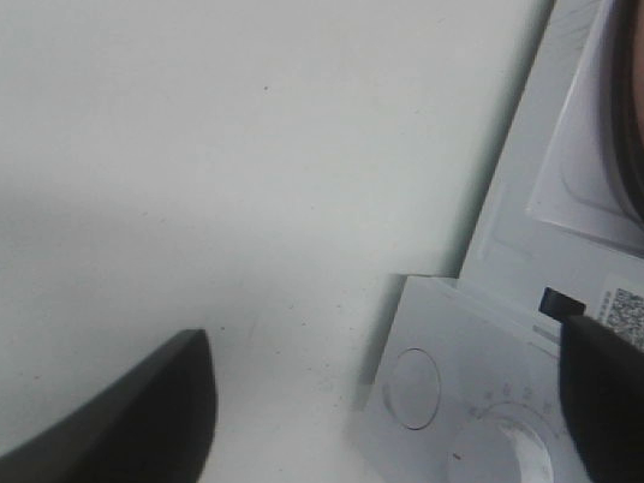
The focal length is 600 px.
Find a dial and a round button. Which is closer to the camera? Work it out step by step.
Dial: at (499, 461), depth ≈ 21.9 cm
Round button: at (413, 386), depth ≈ 27.7 cm
Comparison: 21.9 < 27.7
Answer: dial
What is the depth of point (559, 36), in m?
0.29
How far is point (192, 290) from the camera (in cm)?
24.6
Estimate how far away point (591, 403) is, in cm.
10.9
